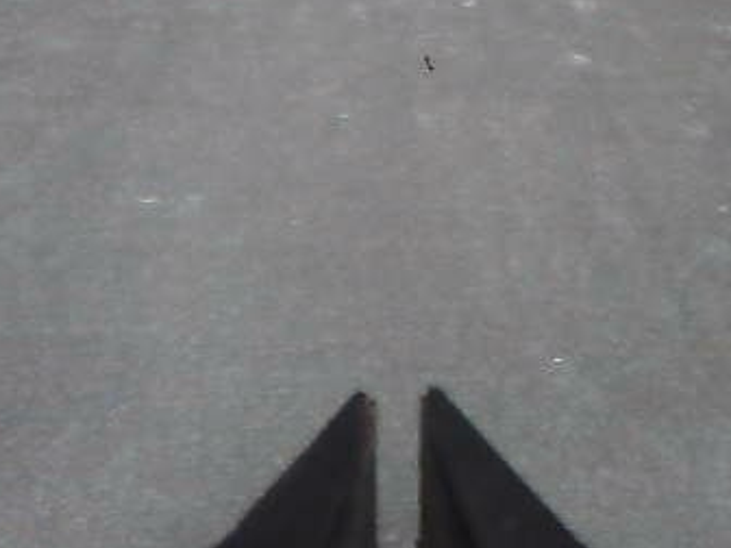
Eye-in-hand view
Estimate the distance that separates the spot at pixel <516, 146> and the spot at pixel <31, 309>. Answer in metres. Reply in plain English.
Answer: 0.205 meters or so.
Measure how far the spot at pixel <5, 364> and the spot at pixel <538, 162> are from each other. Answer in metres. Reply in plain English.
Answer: The distance is about 0.219 meters.
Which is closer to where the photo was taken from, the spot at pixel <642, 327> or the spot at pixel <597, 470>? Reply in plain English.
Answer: Should be the spot at pixel <597, 470>.
